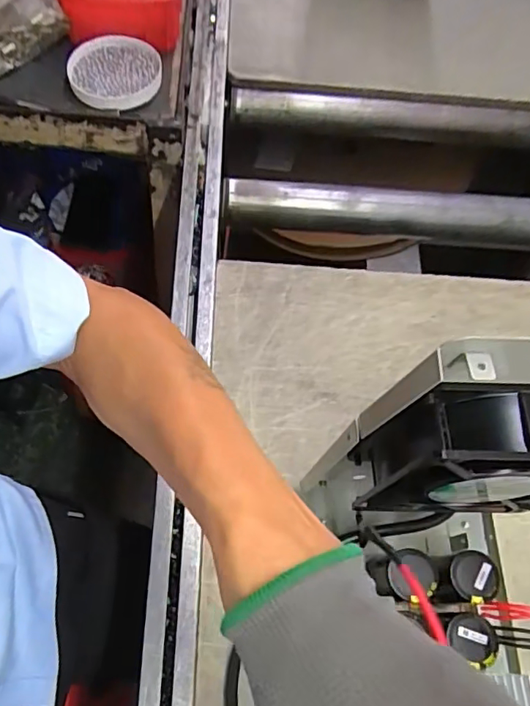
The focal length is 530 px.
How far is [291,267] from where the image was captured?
1.774 ft

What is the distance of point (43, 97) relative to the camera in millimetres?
579

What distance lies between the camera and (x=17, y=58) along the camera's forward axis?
0.585 meters

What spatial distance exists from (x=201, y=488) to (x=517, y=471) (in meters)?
0.167

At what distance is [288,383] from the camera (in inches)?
18.97

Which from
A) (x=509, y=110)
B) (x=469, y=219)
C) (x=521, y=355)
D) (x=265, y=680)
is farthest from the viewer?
(x=509, y=110)

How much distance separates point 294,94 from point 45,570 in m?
0.597

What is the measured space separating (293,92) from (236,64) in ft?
0.242

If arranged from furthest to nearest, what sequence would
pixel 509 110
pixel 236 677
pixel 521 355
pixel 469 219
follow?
pixel 509 110 > pixel 469 219 > pixel 236 677 > pixel 521 355

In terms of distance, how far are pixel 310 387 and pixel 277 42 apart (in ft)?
1.419

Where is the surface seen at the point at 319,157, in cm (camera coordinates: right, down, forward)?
(7.1, -26.5, 80.7)

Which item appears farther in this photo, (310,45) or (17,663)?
(310,45)

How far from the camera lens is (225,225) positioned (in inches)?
24.68

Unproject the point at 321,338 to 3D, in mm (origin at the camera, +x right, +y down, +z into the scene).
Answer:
(50, -10, 511)

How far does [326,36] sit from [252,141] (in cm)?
13.4

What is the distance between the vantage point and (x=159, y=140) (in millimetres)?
595

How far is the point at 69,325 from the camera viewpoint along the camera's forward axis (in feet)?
0.981

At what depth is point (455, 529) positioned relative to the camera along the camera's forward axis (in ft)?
1.389

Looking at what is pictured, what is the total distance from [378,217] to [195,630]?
47.1 centimetres

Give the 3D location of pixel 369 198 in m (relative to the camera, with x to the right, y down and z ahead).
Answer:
(0.109, -0.161, 0.623)

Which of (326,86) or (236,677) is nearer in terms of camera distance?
(236,677)

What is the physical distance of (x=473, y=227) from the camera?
64.3 cm

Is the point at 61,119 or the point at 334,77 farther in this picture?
the point at 334,77
